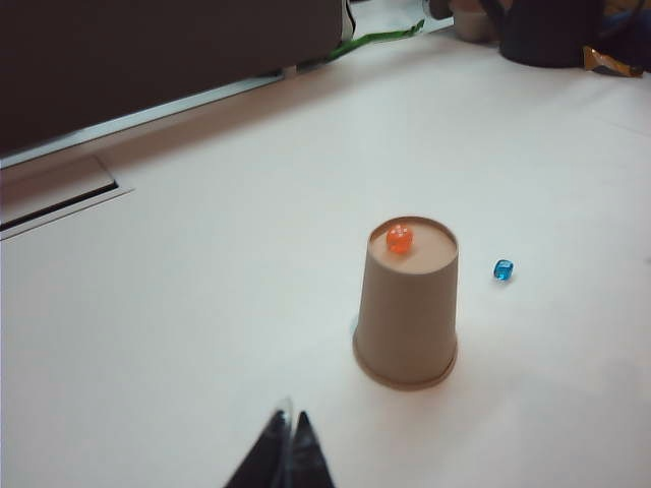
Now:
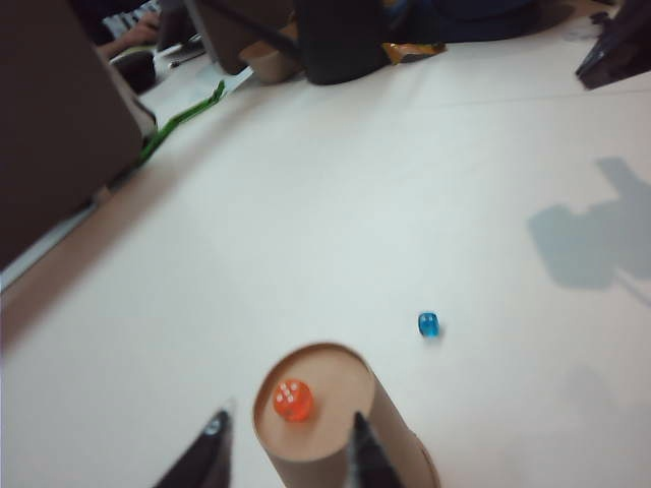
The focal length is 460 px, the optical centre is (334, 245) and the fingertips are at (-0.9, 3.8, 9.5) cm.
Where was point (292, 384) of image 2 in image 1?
[404, 228]
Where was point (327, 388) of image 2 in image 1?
[422, 245]
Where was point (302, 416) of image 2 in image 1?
[400, 250]
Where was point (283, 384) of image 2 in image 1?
[398, 226]
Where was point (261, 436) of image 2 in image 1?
[370, 248]
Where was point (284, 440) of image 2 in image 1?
[383, 257]
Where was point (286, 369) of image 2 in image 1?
[401, 223]
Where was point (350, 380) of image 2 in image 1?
[439, 248]
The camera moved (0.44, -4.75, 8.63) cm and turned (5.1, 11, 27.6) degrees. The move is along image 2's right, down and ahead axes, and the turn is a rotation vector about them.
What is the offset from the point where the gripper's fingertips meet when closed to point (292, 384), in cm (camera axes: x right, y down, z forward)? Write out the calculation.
Match in image 1: (404, 228)
Lens distortion: small
With the camera's turn undone = (404, 228) rotated by (-5.1, -11, -27.6) degrees = (312, 258)
Disparity in y = 258 - 384 = -126 px
Pixels from centre = 258 - 245 = 13 px
Depth = (focal length · move down - pixels from centre · move ahead) / disparity = (460 · (-4.75) - 13 · 8.63) / (-126) = (-2185 - 112.19) / (-126) = -2297.19 / (-126) = 18.2 cm
Right of the camera = (x - centre x) · depth / focal length = (292 - 334) · 18.2 / 460 = -1.7 cm
Down from the camera = (y - centre y) · depth / focal length = (384 - 245) · 18.2 / 460 = 5.5 cm
From the fingertips = (right, down, depth) - fingertips = (-1.7, 5.5, 18.2) - (-0.9, 3.8, 9.5) = (-0.8, 1.7, 8.7) cm
Between the fingers? no
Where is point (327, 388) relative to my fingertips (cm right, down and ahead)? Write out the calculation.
Match in image 1: (422, 245)
Lens distortion: small
With the camera's turn undone = (422, 245) rotated by (-5.1, -11, -27.6) degrees = (336, 265)
Disparity in y = 265 - 388 = -123 px
Pixels from centre = 265 - 245 = 20 px
Depth = (focal length · move down - pixels from centre · move ahead) / disparity = (460 · (-4.75) - 20 · 8.63) / (-123) = (-2185 - 172.6) / (-123) = -2357.6 / (-123) = 19.2 cm
Right of the camera = (x - centre x) · depth / focal length = (327 - 334) · 19.2 / 460 = -0.3 cm
Down from the camera = (y - centre y) · depth / focal length = (388 - 245) · 19.2 / 460 = 6.0 cm
From the fingertips = (right, down, depth) - fingertips = (-0.3, 6.0, 19.2) - (-0.9, 3.8, 9.5) = (0.6, 2.2, 9.7) cm
Between the fingers? no
